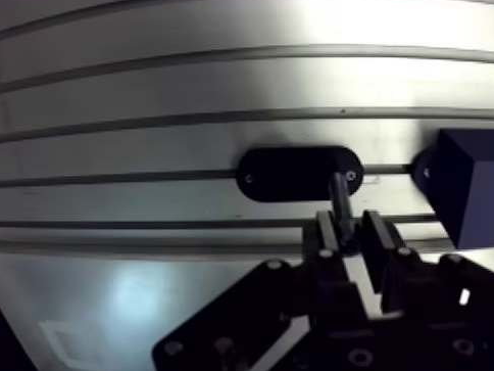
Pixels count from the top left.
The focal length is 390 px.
Q1. Shove the bolt seen at (173, 346) toward the dark blue cube seen at (489, 168): does it go right or left in this picture?
A1. right

Q2. Filling the blank in 'the bolt seen at (173, 346) is to the ___ of the dark blue cube seen at (489, 168)', which word makes it true, left or right?
A2. left

